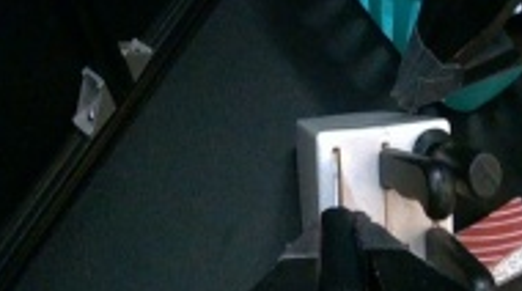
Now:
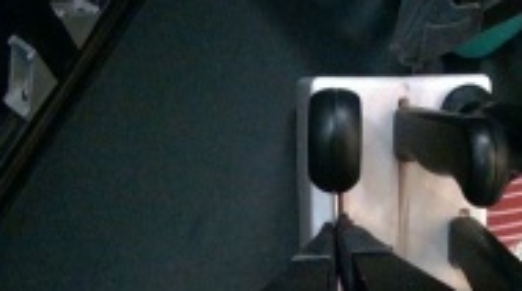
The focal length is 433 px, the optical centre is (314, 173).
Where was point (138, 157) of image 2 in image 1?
[180, 175]
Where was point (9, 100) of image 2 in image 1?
[77, 120]
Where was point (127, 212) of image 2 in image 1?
[169, 219]
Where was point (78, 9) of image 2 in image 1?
[135, 49]
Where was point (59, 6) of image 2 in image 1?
[124, 46]
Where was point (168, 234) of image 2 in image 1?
[204, 240]
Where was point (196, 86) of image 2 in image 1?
[229, 118]
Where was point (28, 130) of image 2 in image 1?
[90, 146]
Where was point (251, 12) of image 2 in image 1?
[277, 60]
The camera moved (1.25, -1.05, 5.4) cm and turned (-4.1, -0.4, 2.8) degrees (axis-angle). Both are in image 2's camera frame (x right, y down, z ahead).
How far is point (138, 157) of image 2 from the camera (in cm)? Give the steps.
In image 1: (180, 175)
Lens distortion: small
Corrected for the turn = (180, 175) rotated by (4.1, 0.4, -2.8) degrees = (183, 150)
Disparity in x = 183 − 138 = 45 px
Pixels from centre = 183 − 314 = -131 px
Depth = (focal length × move right − pixels from centre × move ahead) ÷ disparity = (433 × 1.25 − (-131) × 5.4) ÷ 45 = (541.25 − (-707.4)) ÷ 45 = 1248.65 ÷ 45 = 27.7 cm
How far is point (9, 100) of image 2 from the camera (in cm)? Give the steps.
In image 1: (77, 120)
Lens distortion: small, but non-square pixels can throw off triangulation
Depth ≈ 26.8 cm
